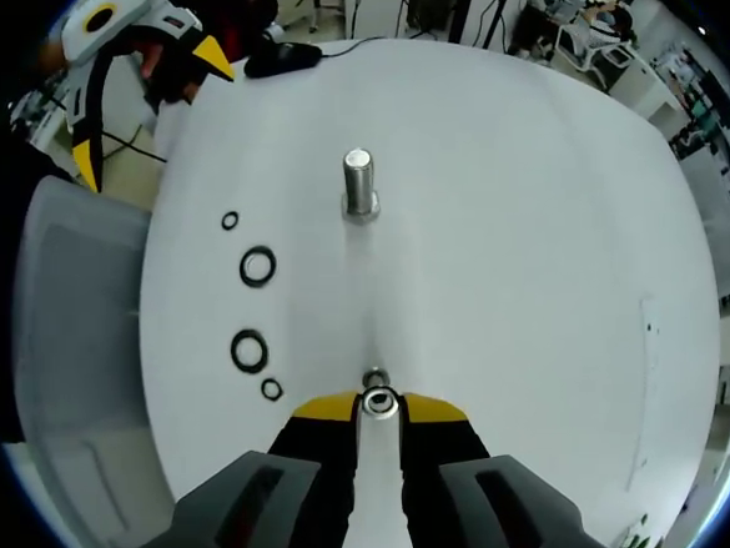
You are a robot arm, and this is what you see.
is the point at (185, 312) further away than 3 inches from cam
Yep

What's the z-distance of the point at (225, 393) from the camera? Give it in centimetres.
The depth is 17.8 centimetres.

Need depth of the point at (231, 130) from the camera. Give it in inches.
9.7 inches or so.

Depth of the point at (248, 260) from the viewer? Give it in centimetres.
Looks like 20.5 centimetres.

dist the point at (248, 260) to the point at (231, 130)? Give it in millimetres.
They're about 171 millimetres apart.

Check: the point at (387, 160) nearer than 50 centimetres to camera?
Yep

